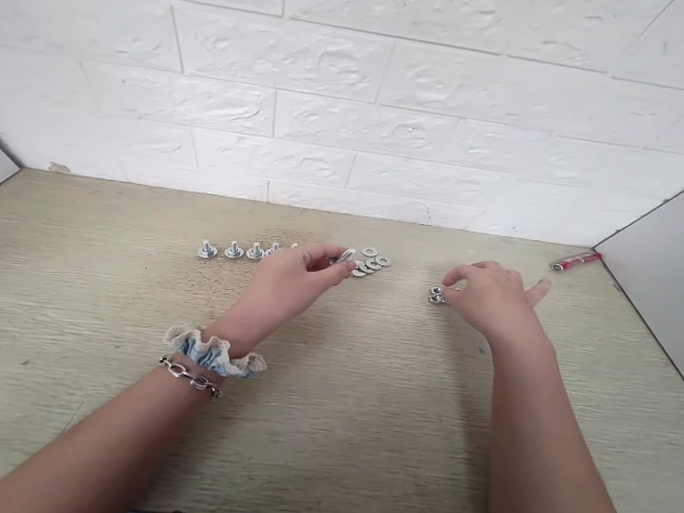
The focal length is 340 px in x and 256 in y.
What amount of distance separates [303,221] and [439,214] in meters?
0.200

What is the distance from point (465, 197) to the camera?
1.550 ft

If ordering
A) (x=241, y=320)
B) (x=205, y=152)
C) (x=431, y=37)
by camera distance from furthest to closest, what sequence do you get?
(x=205, y=152) > (x=431, y=37) > (x=241, y=320)

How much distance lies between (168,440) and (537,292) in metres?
0.344

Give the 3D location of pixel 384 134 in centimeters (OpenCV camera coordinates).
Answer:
(4.9, -18.3, 37.7)

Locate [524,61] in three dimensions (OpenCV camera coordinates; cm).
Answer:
(16.7, -23.5, 29.8)

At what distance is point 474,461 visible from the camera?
306 mm

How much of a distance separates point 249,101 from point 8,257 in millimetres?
343

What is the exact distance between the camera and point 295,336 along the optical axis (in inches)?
13.68

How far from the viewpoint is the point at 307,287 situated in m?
0.273

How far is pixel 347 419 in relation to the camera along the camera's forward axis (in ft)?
1.013

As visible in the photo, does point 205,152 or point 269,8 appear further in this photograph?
point 205,152

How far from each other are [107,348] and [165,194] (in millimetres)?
282

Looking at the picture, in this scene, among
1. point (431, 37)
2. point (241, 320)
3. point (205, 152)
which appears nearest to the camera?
point (241, 320)

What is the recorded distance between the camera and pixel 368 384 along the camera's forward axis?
33.2 centimetres

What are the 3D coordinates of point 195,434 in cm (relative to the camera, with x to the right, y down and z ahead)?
(-11.3, 17.7, 27.9)

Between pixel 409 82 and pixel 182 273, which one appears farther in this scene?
pixel 182 273

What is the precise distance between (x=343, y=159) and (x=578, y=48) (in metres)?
0.257

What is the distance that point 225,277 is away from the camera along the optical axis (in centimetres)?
38.7

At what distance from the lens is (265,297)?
25.5 centimetres

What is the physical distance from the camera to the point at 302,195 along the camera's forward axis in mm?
482

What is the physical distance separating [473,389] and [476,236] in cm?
28.9
